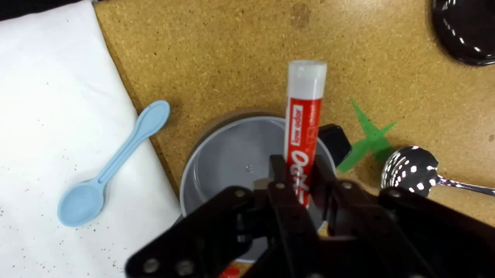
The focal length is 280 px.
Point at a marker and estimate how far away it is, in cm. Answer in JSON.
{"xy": [304, 112], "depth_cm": 14.1}
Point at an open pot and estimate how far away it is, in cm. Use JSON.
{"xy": [232, 154], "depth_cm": 26.7}
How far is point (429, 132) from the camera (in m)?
0.298
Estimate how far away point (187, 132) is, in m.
0.258
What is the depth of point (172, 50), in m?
0.237
